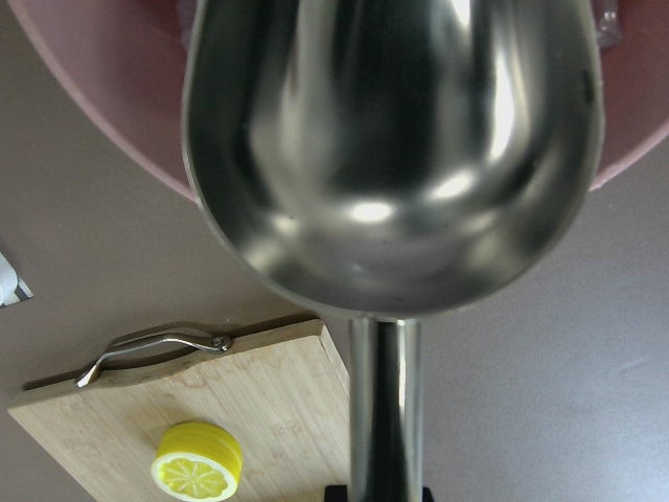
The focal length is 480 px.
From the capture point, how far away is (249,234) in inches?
4.40

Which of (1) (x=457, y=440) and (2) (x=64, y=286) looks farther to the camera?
(1) (x=457, y=440)

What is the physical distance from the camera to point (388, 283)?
110 mm

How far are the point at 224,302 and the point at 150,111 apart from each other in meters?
0.160

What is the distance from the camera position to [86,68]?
0.473 feet

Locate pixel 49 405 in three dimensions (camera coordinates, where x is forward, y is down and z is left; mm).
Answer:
(330, 107, 196)

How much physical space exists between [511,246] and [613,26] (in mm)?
88

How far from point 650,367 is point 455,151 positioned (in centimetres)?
26.6

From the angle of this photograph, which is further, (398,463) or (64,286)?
(64,286)

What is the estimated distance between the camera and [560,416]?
0.328 meters

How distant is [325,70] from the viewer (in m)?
0.122

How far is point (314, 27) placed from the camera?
12.3 cm

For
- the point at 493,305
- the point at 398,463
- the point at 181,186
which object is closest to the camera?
the point at 398,463

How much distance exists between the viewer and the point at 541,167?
0.113 m

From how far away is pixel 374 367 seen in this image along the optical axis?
0.107 m

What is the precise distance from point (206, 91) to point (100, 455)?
33.8 centimetres

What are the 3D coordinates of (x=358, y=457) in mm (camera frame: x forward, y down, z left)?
(109, 47, -5)

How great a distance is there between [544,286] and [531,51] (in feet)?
0.617

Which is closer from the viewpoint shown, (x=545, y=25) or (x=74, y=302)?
(x=545, y=25)

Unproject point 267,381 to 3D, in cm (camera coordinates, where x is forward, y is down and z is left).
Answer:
(30.4, 8.3, 4.3)

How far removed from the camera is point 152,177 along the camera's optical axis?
0.256 meters

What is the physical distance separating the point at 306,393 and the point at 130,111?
0.212m

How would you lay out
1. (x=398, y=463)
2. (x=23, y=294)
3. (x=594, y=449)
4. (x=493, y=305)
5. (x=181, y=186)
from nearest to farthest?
1. (x=398, y=463)
2. (x=181, y=186)
3. (x=493, y=305)
4. (x=23, y=294)
5. (x=594, y=449)
